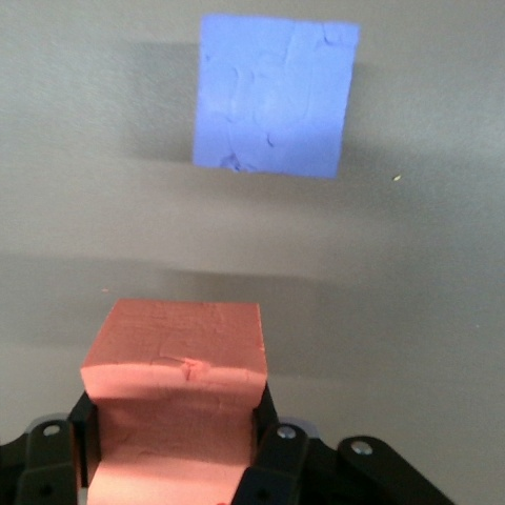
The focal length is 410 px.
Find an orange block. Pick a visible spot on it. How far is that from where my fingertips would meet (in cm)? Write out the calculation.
Where the fingertips would meet: at (179, 411), depth ≈ 16.4 cm
Orange block: at (175, 370), depth ≈ 13.4 cm
Ahead = object depth - fingertip depth = 13.4 - 16.4 = -3.0 cm
Right of the fingertips ≈ 0.0 cm
Down from the fingertips ≈ -2.5 cm
Total distance = √(ahead² + right² + down²) = √((-3.0)² + 0.0² + (-2.5)²) = 3.9 cm
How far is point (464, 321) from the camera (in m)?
0.251
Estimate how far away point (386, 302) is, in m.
0.249
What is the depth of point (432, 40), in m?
0.207
